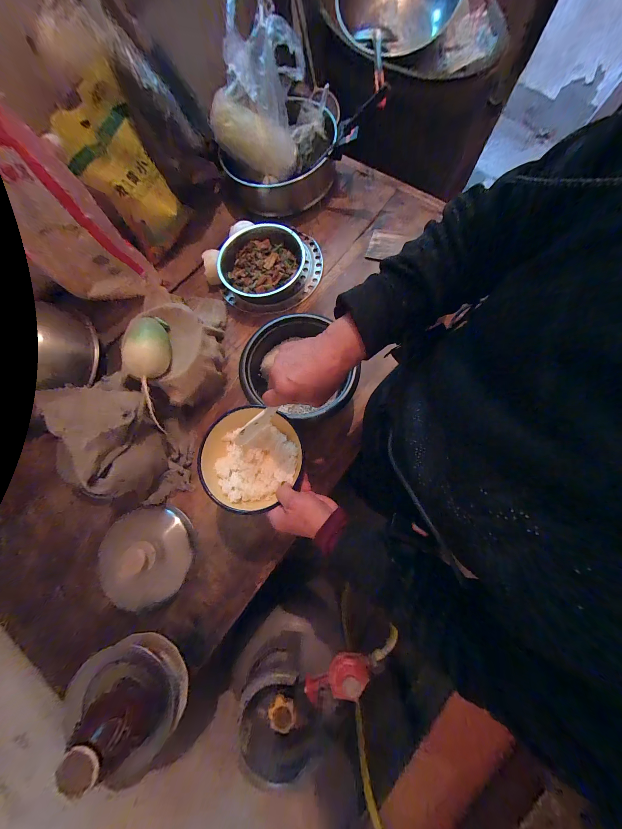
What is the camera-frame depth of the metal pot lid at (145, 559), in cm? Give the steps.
Edge pixels: (145, 507), (145, 610)
Actual size across the line of sight ≈ 21.7 cm
Size in pixels = 610 - 507 = 103 px
Focal length ≈ 260 px
Depth = focal length × actual size / size in pixels = 260 × 21.7 / 103 = 54.8 cm
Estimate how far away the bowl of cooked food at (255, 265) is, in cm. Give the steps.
Edge pixels: (216, 263), (306, 263)
Actual size across the line of sight ≈ 23.6 cm
Size in pixels = 306 - 216 = 90 px
Depth = focal length × actual size / size in pixels = 260 × 23.6 / 90 = 68.2 cm
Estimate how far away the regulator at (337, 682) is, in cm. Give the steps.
Edge pixels: (306, 678), (370, 678)
Actual size across the line of sight ≈ 15.2 cm
Size in pixels = 370 - 306 = 64 px
Depth = focal length × actual size / size in pixels = 260 × 15.2 / 64 = 61.8 cm
